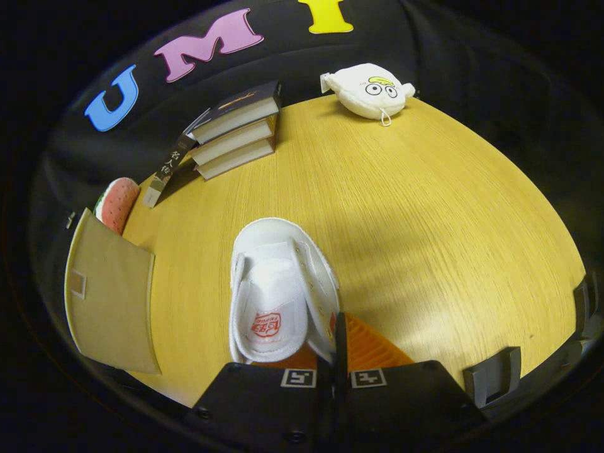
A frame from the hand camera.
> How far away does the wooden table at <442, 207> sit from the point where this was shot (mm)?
190 millimeters.
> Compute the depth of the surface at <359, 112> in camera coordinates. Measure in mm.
318 millimeters.
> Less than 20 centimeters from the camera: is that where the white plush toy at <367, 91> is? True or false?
False.
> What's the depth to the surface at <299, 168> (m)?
0.315 meters.
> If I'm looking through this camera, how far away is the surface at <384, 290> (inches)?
6.5 inches.
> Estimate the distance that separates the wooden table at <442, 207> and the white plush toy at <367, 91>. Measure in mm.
274 millimeters.
